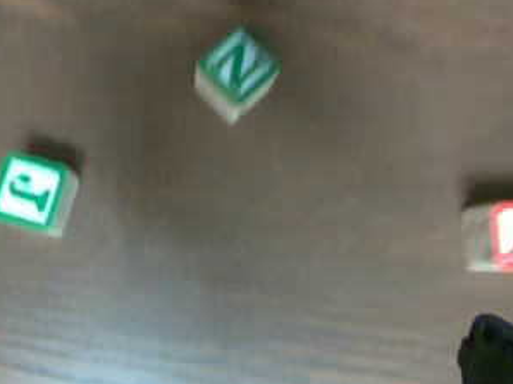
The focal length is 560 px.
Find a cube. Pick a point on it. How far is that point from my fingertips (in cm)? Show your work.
Where the fingertips would meet: at (198, 348), depth ≈ 9.5 cm
Cube: at (236, 69), depth ≈ 26.5 cm
Ahead = object depth - fingertip depth = 26.5 - 9.5 = 17.0 cm
Right of the fingertips ≈ 1.6 cm
Down from the fingertips ≈ -7.2 cm
Distance = √(ahead² + right² + down²) = √(17.0² + 1.6² + (-7.2)²) = 18.5 cm
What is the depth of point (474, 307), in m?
0.28
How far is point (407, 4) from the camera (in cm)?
30.7
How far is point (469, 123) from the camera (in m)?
0.29
